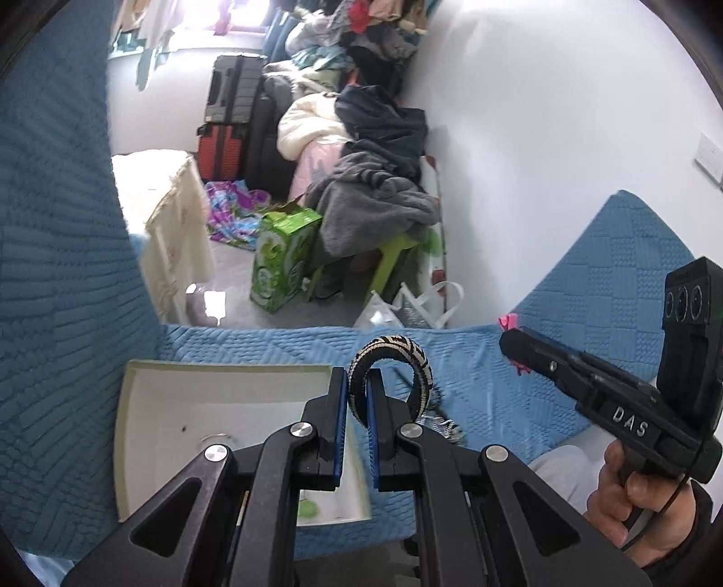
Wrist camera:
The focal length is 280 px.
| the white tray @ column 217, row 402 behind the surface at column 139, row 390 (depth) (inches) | 3.4 |
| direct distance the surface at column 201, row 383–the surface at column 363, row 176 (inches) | 26.5 |
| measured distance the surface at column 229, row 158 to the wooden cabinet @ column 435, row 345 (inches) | No wooden cabinet in view |
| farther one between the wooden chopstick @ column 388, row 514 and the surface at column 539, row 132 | Not in view |
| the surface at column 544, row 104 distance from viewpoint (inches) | 20.2 |
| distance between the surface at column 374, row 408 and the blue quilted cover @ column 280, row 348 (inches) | 14.3 |
